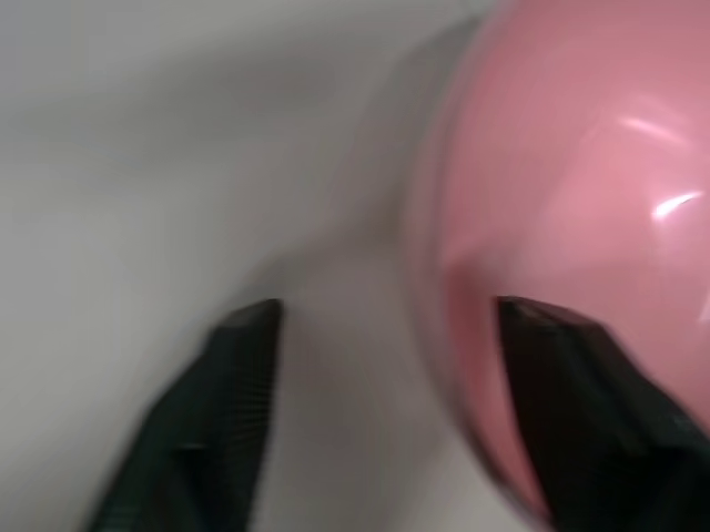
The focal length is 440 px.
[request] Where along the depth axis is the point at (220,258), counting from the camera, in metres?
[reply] 0.106 metres
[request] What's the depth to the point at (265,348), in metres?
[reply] 0.090 metres
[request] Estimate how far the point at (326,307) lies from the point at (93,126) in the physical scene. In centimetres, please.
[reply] 6.9 centimetres
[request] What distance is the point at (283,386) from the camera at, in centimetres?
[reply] 10.3 centimetres
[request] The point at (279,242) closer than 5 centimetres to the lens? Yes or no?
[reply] No
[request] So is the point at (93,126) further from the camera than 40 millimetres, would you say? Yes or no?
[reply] Yes
